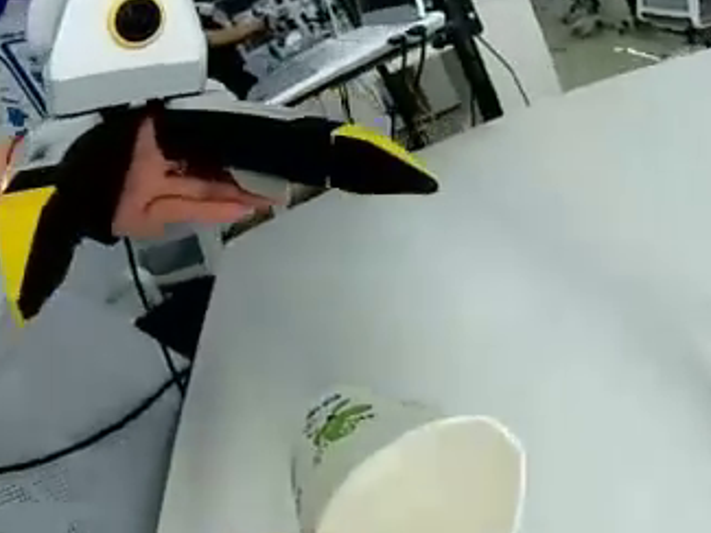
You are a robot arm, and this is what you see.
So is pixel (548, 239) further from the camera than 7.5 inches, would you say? Yes
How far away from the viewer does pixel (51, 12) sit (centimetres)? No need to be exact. 16 centimetres
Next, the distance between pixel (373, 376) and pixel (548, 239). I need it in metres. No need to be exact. 0.17 metres
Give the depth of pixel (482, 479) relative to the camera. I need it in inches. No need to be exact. 5 inches
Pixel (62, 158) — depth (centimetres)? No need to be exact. 14 centimetres
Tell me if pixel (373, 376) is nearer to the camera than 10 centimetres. No
